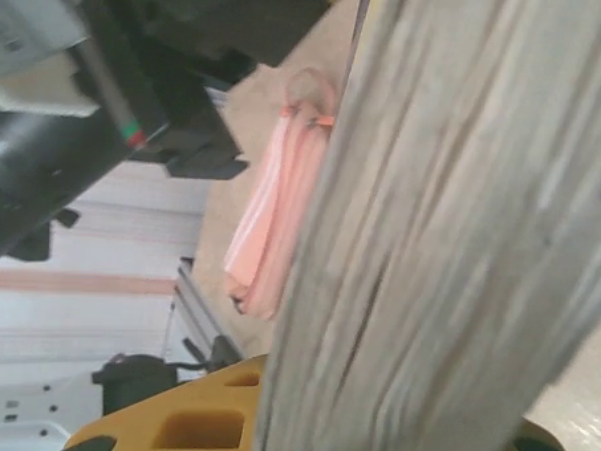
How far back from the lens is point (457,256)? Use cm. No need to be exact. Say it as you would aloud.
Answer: Five centimetres
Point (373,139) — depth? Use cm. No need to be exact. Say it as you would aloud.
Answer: Five centimetres
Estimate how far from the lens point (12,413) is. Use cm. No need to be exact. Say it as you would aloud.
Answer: Forty-two centimetres
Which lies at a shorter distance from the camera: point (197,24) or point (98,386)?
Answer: Point (197,24)
